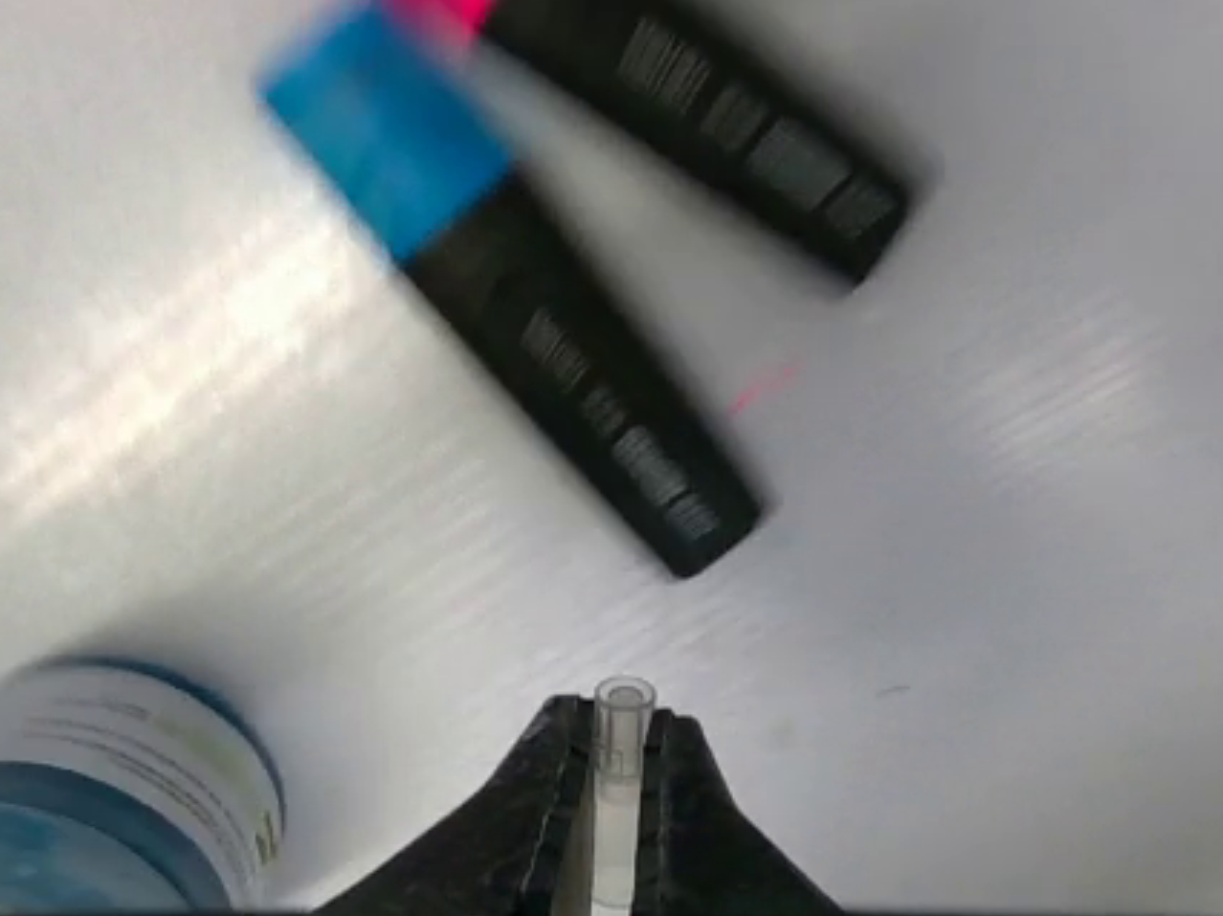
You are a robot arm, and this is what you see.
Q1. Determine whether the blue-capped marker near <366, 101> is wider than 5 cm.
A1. no

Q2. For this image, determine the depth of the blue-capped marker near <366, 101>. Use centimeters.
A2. Around 16.3 cm.

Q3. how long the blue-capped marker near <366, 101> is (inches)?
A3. I'd guess 3.9 in.

